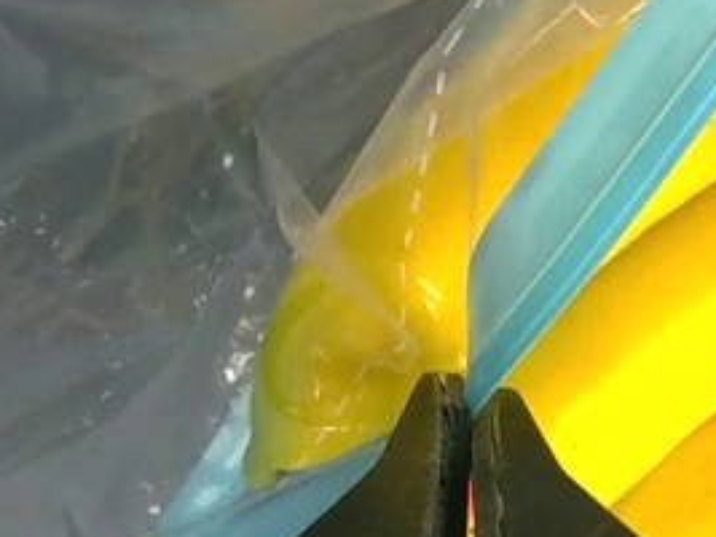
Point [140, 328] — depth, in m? 0.281
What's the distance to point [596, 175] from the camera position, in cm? 14.0
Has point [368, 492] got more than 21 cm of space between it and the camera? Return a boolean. False
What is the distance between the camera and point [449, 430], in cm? 12.4
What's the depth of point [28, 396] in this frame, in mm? 274
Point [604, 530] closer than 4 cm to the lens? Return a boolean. False
